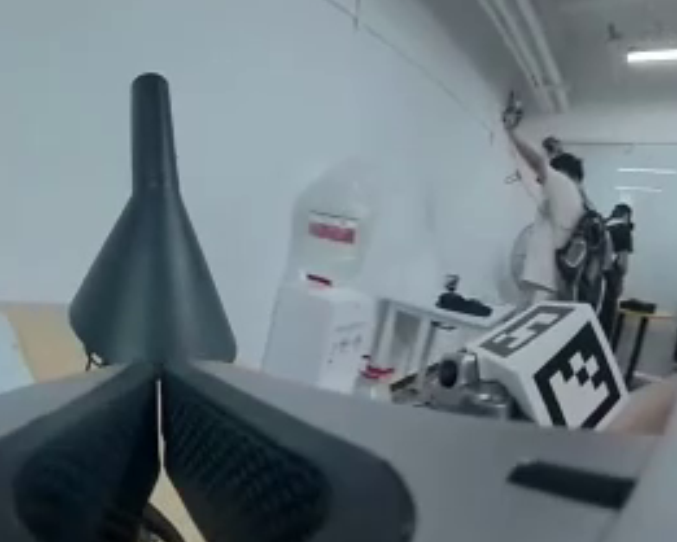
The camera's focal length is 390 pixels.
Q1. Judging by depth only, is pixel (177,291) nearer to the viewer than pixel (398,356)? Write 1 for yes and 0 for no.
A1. 1

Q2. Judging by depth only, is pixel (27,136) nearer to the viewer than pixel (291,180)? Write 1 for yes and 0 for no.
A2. 1

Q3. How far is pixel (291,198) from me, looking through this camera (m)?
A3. Approximately 1.66m.

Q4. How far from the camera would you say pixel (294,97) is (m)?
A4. Approximately 1.54m.

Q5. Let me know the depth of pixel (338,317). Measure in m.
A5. Approximately 1.68m.

